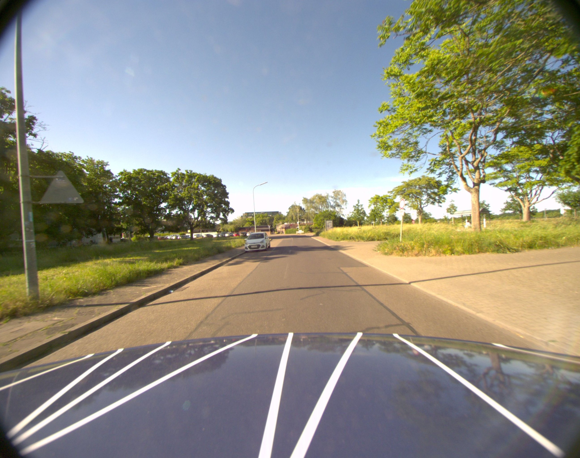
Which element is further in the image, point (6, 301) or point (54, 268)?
point (54, 268)

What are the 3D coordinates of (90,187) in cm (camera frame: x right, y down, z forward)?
(-3287, -711, 3339)

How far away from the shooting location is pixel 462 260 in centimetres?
829

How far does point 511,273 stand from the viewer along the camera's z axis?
611cm

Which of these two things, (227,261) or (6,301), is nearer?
(6,301)

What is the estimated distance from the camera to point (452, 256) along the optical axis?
28.8 ft

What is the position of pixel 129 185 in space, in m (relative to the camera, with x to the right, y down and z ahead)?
(-30.46, -8.62, 38.25)

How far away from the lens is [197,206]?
123 feet

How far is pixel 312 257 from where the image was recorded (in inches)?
468

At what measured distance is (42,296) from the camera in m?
4.87

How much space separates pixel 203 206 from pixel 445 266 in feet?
126

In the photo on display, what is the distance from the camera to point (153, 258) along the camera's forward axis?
41.9ft

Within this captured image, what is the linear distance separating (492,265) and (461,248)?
1.83 meters

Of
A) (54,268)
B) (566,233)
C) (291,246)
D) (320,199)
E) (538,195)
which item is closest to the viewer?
(566,233)

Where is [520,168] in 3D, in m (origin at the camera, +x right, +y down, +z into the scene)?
(29.07, -7.88, 25.80)

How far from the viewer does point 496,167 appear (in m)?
30.7

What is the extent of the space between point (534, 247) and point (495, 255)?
2415 mm

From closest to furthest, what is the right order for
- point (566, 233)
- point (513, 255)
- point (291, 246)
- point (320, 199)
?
point (513, 255) → point (566, 233) → point (291, 246) → point (320, 199)

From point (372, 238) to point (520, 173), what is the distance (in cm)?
2487

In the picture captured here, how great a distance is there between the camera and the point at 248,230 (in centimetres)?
7719

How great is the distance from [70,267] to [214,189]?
3002cm

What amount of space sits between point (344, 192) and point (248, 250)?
5551 centimetres

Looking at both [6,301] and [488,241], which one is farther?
[488,241]
